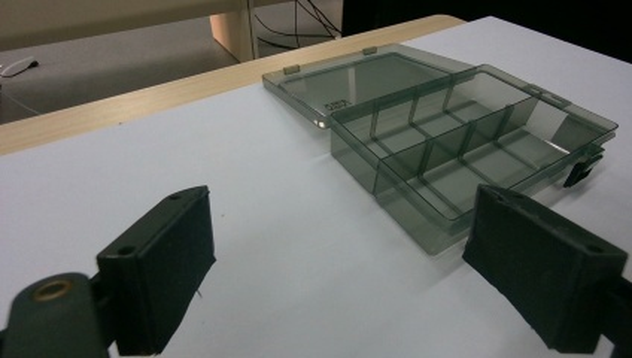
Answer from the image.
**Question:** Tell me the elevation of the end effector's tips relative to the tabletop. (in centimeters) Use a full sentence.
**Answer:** The tool tip's height over the tabletop is 10.5 cm.

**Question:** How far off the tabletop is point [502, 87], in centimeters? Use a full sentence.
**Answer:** Point [502, 87] is 2.9 cm above the tabletop.

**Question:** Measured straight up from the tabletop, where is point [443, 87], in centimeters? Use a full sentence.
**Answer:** Relative to the tabletop, the height of point [443, 87] is 2.9 cm.

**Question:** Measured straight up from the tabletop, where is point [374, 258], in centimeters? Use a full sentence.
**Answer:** Measured up from the tabletop, point [374, 258] is at 0.0 cm.

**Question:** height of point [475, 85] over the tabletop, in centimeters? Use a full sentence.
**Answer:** Relative to the tabletop, the height of point [475, 85] is 2.0 cm.

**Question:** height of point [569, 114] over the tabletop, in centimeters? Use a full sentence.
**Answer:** Point [569, 114] is 3.4 cm above the tabletop.

